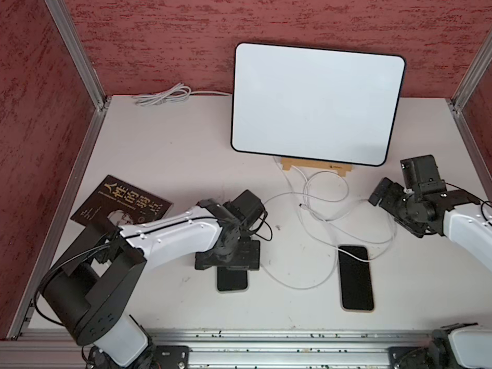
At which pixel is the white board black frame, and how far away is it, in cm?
(337, 105), 96.7 cm
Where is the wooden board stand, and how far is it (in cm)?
(341, 168), 101.1 cm
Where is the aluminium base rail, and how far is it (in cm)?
(248, 360), 77.0 cm
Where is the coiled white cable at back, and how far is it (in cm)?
(143, 99), 119.5 cm
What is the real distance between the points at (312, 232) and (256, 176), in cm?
21.2
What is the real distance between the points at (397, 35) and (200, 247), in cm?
83.0
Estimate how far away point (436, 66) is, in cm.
117.8
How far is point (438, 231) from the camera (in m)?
0.629
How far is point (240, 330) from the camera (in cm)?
80.9
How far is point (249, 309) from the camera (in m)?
0.826
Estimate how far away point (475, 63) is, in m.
1.138
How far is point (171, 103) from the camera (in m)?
1.213
